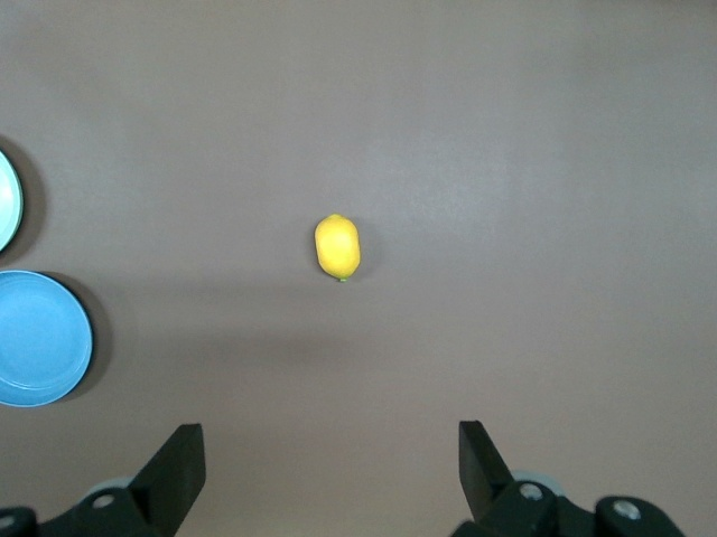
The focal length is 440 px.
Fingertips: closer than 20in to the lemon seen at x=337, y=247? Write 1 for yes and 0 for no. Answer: 1
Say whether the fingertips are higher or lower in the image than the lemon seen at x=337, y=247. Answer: lower
